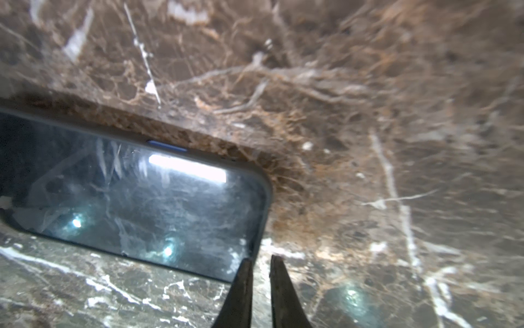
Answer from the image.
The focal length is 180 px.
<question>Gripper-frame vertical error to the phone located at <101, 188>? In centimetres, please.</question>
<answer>3.5 centimetres up</answer>
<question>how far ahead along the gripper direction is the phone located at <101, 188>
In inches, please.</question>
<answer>0.6 inches</answer>
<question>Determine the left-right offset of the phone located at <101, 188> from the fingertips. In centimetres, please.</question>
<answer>8.0 centimetres left</answer>
